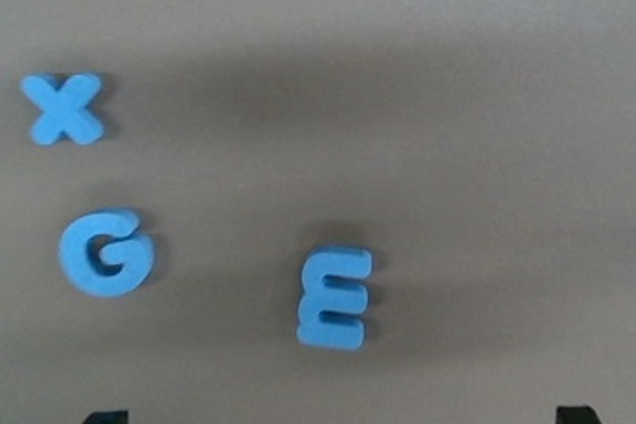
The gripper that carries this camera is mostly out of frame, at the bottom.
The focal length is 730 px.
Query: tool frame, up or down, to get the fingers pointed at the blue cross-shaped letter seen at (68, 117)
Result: up
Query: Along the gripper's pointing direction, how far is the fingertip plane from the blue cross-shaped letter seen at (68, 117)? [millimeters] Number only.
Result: 91
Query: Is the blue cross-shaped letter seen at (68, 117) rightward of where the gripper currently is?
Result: No
